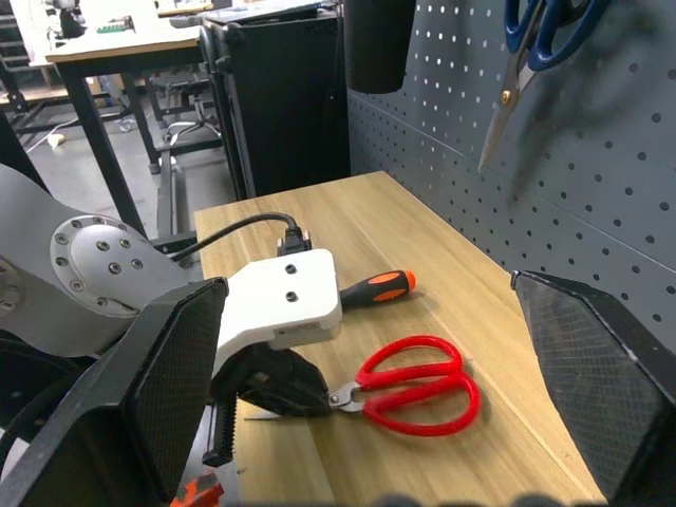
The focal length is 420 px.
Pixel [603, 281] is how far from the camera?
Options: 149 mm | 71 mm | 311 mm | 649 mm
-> 311 mm
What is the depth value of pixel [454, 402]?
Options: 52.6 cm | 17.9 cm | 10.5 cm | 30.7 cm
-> 30.7 cm
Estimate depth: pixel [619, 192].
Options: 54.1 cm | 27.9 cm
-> 27.9 cm
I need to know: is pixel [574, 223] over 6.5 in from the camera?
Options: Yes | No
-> Yes
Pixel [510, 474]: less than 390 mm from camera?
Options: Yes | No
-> Yes
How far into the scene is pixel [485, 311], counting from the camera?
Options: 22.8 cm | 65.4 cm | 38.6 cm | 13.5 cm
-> 38.6 cm
